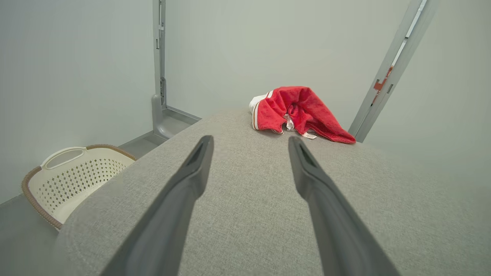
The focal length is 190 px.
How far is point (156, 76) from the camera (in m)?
0.756
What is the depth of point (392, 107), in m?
0.683
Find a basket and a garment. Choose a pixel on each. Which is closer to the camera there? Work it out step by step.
Basket: at (73, 173), depth: about 55.6 cm
Garment: at (299, 112), depth: about 44.6 cm
Comparison: 44.6 < 55.6
Answer: garment
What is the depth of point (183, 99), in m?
1.038
